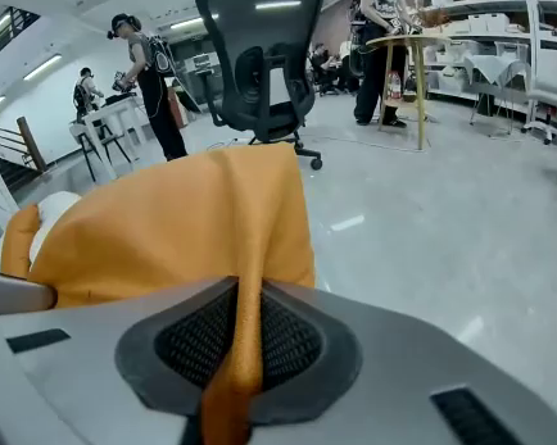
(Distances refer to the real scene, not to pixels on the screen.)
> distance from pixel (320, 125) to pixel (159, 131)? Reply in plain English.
Going straight from pixel (320, 125) to pixel (159, 131) covers 1.62 metres.
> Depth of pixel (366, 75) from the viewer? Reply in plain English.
By my estimate, pixel (366, 75) is 1.34 metres from the camera.
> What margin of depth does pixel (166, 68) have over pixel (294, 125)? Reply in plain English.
Behind pixel (294, 125), at a greater camera distance, sits pixel (166, 68), by 0.20 metres.
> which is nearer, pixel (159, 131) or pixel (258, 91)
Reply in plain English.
Of pixel (159, 131) and pixel (258, 91), nearest the camera position is pixel (258, 91).
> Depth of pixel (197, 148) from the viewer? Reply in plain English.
From the viewpoint of this photo, pixel (197, 148) is 1.99 metres away.
